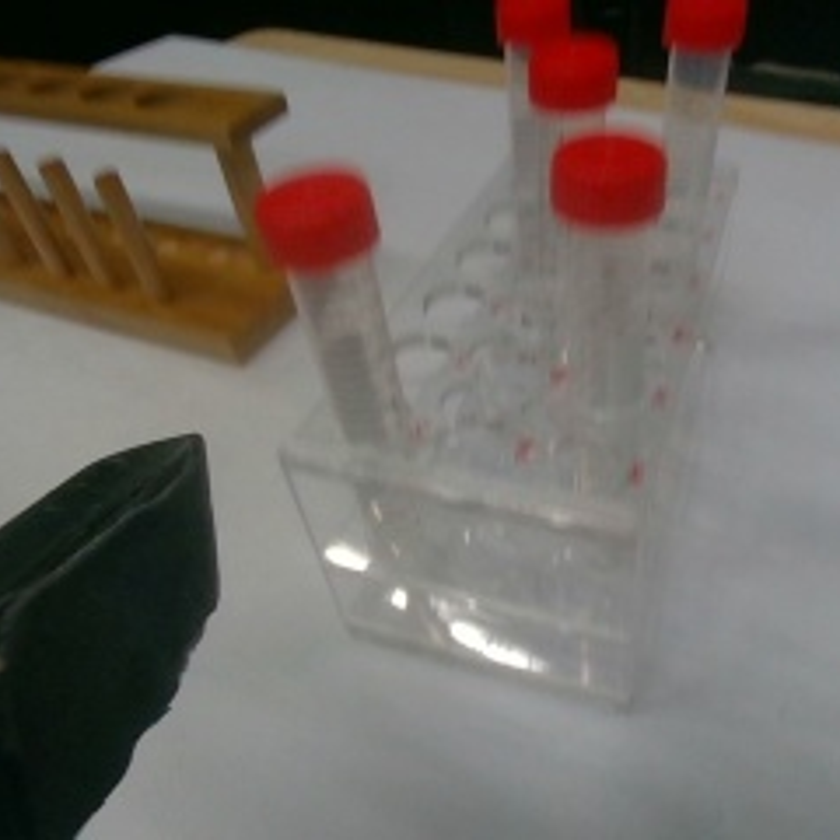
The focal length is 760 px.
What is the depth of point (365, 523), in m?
0.174
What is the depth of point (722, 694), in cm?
19.3
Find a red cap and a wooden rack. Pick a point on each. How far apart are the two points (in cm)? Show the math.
Red cap: pixel (313, 208), depth: about 12.9 cm
Wooden rack: pixel (169, 285), depth: about 32.6 cm
Gap in the image plane: about 11.3 cm
Depth gap = 32.6 - 12.9 = 19.7 cm
Total distance = sqrt(gap in the image plane^2 + depth gap^2) = sqrt(11.3^2 + 19.7^2) = 22.7 cm
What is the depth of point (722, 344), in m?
0.295
